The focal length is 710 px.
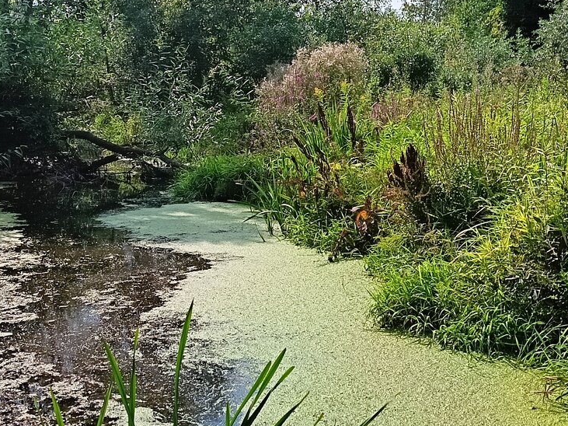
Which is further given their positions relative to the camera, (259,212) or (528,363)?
(259,212)

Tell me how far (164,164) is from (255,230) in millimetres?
4509

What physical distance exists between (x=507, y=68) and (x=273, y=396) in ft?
17.2

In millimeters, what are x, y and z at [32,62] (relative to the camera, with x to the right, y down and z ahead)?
(-2967, -1771, 8462)

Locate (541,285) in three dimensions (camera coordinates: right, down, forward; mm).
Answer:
(1084, 305, 2955)

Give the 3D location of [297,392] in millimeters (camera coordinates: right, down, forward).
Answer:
(53, 682, 2678)

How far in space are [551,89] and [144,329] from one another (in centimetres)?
477

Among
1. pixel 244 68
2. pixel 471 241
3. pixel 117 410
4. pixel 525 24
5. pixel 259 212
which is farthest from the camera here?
pixel 525 24

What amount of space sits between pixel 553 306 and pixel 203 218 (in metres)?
3.88

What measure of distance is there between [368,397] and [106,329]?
1.46 metres

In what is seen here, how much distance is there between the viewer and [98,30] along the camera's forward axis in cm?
1128

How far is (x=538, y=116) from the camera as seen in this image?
4.41m

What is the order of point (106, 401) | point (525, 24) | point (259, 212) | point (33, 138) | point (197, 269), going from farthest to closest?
point (525, 24) → point (33, 138) → point (259, 212) → point (197, 269) → point (106, 401)

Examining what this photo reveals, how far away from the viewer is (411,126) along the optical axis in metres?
5.39

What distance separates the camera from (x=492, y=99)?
505 cm

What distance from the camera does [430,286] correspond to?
337 centimetres

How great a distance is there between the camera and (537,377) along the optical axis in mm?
2691

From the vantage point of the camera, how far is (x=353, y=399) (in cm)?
255

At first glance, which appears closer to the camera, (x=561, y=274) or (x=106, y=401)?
(x=106, y=401)

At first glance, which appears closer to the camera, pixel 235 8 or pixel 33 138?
pixel 33 138

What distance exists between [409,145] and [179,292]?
155cm

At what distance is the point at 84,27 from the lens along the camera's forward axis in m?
10.1

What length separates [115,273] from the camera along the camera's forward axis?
4.50 m
